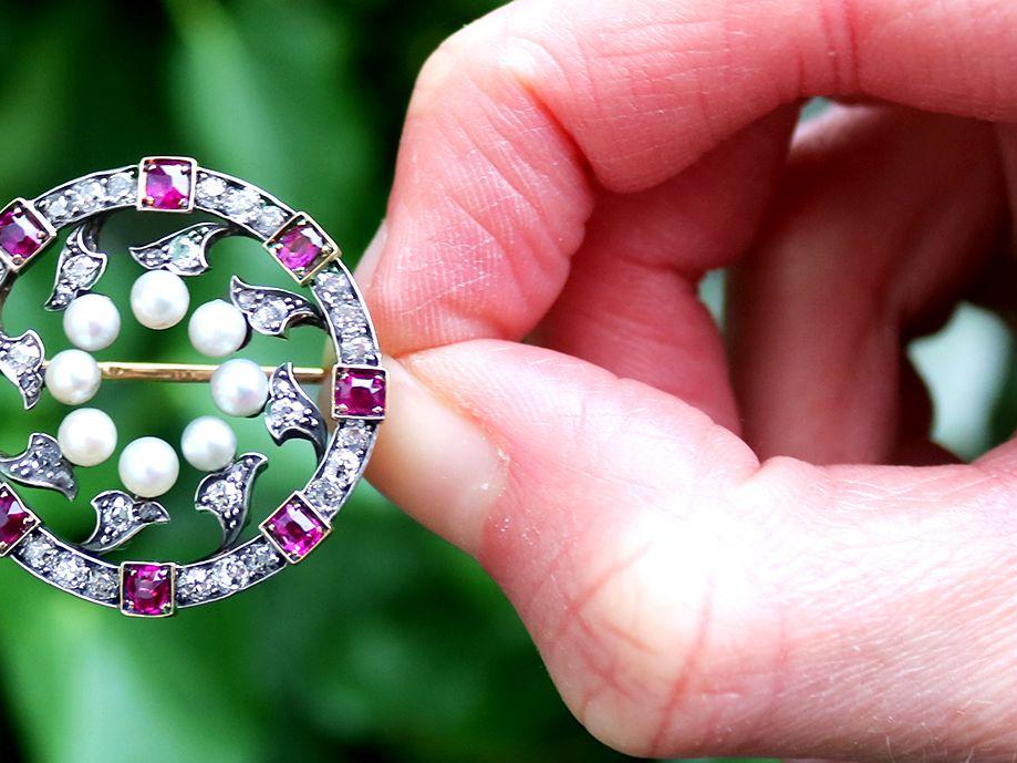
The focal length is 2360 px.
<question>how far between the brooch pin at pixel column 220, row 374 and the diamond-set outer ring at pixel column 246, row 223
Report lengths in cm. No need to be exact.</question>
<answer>Estimated: 1 centimetre.</answer>
